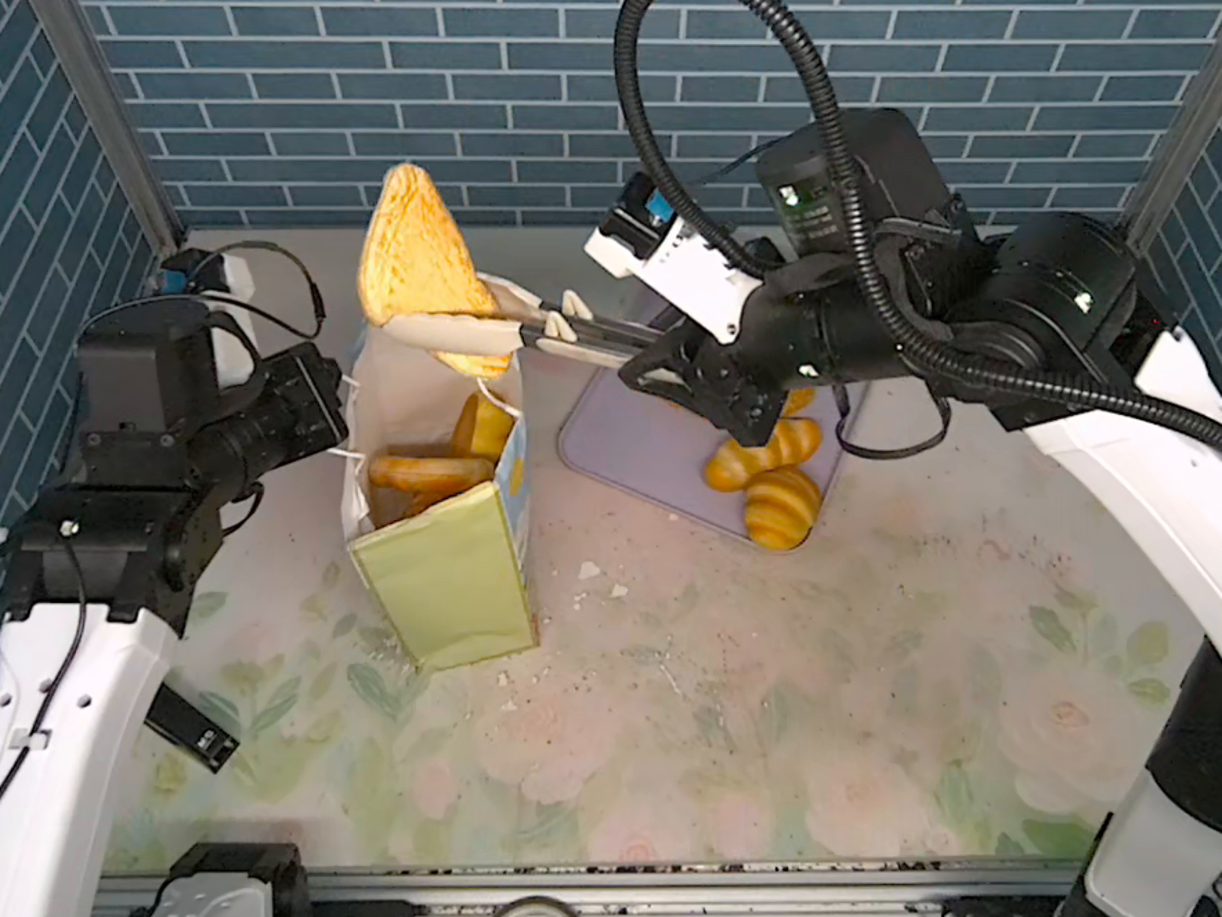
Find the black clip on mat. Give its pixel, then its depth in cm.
(173, 717), 84.1 cm
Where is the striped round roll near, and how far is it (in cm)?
(781, 505), 95.1 cm
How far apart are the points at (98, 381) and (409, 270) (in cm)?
19.2
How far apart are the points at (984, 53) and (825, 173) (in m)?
0.749
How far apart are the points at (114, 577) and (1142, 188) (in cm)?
118.0
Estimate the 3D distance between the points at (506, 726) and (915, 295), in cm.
59.8
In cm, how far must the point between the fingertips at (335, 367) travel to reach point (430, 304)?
13.4
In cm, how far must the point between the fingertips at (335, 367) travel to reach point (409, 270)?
14.3
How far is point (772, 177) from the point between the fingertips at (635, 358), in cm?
20.0
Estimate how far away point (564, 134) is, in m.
1.190
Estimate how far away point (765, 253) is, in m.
0.563
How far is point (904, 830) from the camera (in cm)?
81.2
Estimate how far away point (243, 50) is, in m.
1.092
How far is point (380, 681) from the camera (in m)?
0.893
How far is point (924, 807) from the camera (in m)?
0.825
